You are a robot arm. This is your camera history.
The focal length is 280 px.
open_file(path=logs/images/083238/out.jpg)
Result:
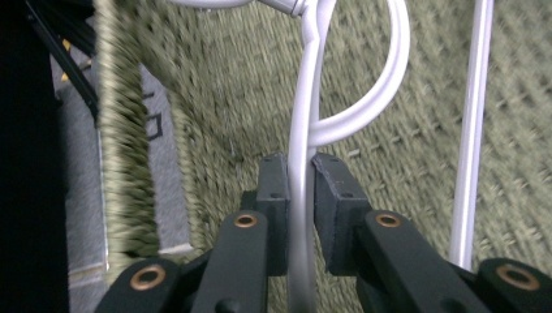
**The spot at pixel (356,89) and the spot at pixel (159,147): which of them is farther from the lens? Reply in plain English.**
It would be the spot at pixel (159,147).

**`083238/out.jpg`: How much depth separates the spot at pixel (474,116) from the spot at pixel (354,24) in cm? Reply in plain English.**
About 4.1 centimetres.

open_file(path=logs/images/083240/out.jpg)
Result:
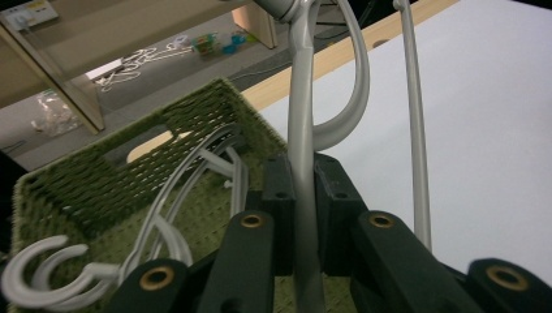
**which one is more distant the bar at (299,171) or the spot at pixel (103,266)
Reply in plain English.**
The spot at pixel (103,266) is deeper.

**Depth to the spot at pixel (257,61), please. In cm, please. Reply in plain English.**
Somewhere near 181.5 centimetres.

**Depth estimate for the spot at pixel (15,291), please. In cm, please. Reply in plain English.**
21.2 centimetres or so.

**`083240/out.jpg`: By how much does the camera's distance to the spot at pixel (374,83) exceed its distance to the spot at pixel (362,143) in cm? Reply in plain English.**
It's 8.1 centimetres farther away.

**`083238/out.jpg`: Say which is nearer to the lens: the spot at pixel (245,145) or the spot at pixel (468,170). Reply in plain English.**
Looks like the spot at pixel (468,170).

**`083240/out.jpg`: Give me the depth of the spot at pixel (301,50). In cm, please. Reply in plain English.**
Depth: 13.7 centimetres.

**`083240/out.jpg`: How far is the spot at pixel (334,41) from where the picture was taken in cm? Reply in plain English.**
The camera is 174.2 centimetres from the spot at pixel (334,41).

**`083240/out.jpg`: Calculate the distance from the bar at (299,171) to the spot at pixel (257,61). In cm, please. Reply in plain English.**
About 182.7 centimetres apart.

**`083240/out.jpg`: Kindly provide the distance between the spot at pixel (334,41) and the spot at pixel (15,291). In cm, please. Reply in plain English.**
The distance is about 182.2 centimetres.

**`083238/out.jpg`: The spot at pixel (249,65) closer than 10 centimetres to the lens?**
Nope

